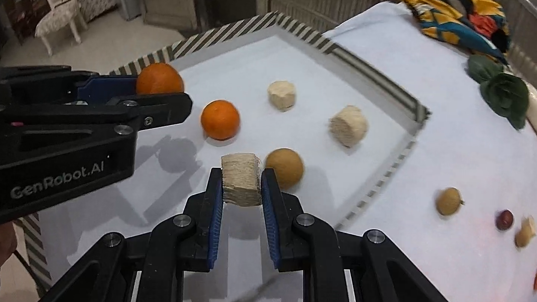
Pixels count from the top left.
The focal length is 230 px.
Input: Would you say the tangerine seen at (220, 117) is narrower than 0.7 inches?
Output: no
Input: Imagine sliding the tangerine seen at (220, 117) to where the pale chunk seen at (241, 168) is: how far left/right, up/down and forward/back does it go, by the camera's axes? (in inches)
Output: 0.6 inches to the right, 1.0 inches down, 2.5 inches back
Input: With an aperture of 0.3 inches, is the gripper wide enough for the pale chunk?
Output: no
